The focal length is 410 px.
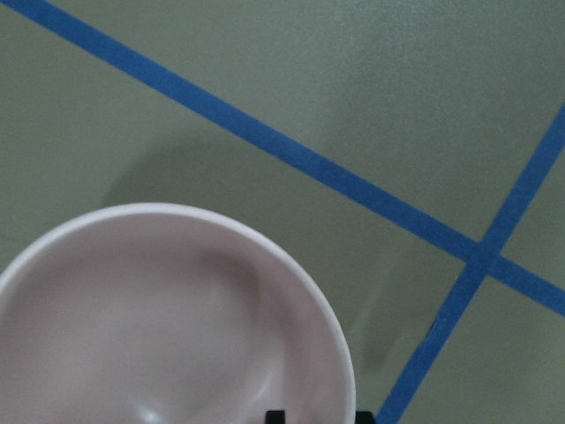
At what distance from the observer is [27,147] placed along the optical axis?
7.03 inches

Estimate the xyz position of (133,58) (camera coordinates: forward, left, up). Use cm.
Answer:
(17.6, 6.4, 6.6)

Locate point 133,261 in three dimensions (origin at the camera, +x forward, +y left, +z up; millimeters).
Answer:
(164, 60, -20)

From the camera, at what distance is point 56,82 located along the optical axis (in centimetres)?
17.6

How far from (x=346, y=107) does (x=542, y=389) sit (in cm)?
15.8

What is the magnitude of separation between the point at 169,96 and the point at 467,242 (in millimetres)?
146

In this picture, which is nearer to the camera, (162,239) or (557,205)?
(162,239)

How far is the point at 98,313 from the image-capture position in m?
0.17

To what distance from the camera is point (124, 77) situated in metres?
0.18

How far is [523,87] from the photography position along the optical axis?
0.580 ft

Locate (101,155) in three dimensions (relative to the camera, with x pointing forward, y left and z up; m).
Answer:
(0.179, 0.080, 0.024)

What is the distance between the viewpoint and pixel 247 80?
0.579 ft

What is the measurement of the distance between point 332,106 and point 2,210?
0.15 meters

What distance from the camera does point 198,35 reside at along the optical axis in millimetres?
175

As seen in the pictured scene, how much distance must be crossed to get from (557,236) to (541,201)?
0.02 m

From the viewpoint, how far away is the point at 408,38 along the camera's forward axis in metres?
0.17

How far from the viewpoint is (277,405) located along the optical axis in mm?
175

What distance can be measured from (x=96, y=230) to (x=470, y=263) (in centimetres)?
15.5

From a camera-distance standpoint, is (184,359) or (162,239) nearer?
(162,239)

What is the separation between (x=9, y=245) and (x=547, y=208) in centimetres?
24.1
